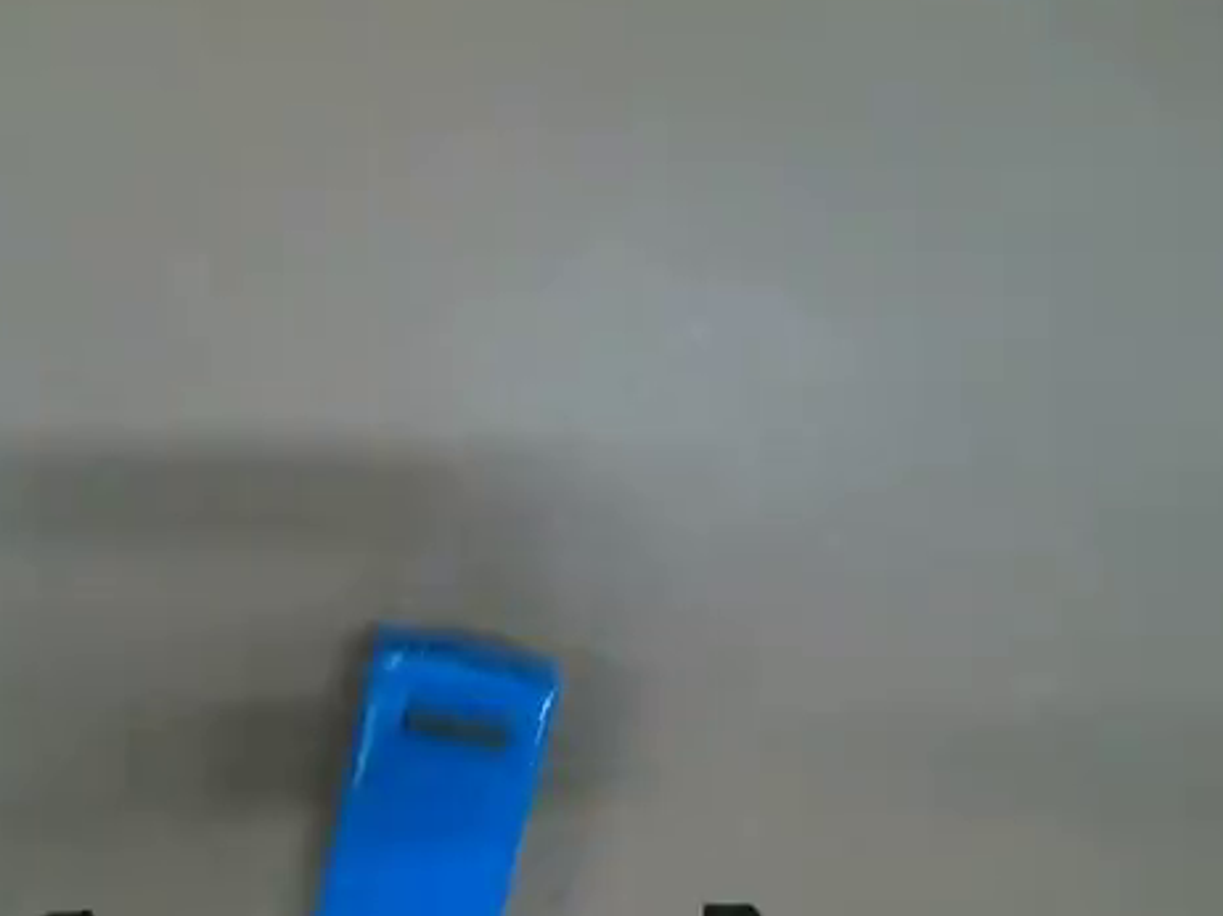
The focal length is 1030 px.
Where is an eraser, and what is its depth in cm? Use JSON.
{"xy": [432, 822], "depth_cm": 28.9}
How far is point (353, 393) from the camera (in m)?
0.306
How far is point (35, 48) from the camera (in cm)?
29.5
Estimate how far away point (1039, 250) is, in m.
0.298
